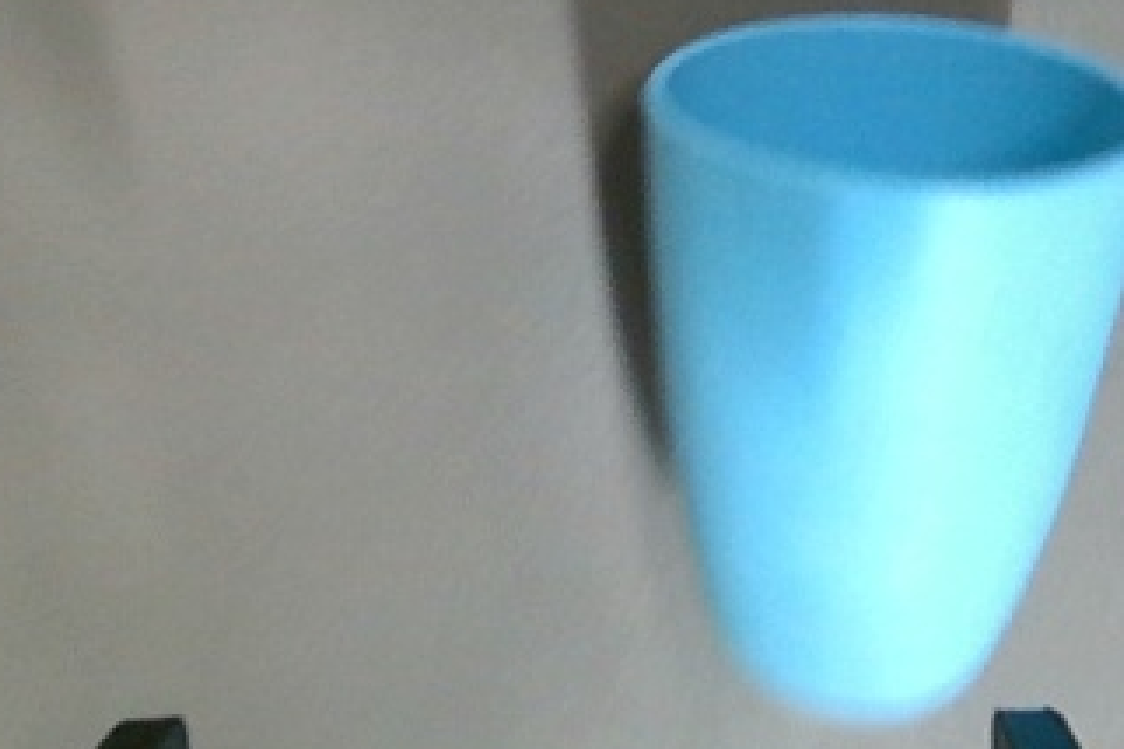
(1) how long is the light-blue cup
a: 121 mm b: 234 mm c: 63 mm d: 451 mm
Solution: a: 121 mm
